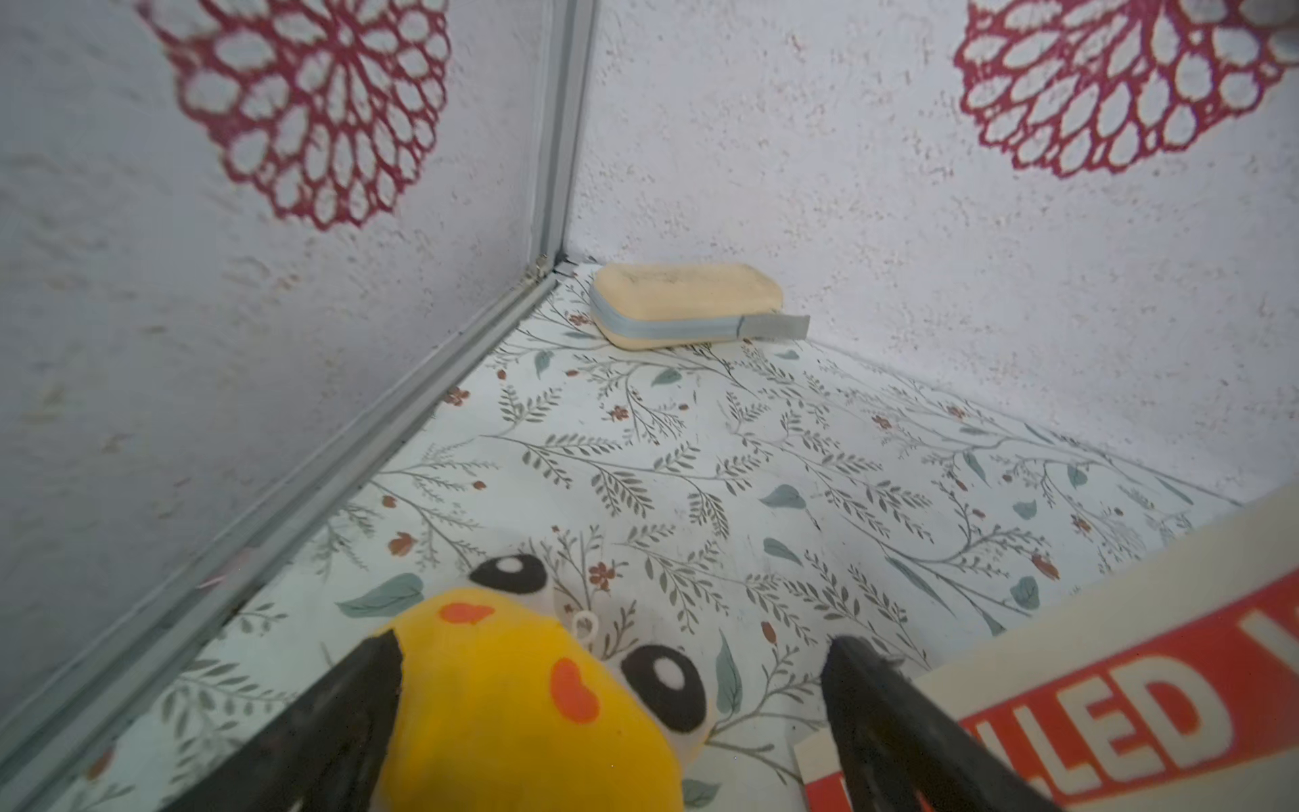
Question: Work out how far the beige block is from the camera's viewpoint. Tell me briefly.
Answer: Looks like 0.360 m.

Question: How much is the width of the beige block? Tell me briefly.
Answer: About 0.070 m, judging by the image.

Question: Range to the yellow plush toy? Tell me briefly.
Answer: Its depth is about 0.108 m.

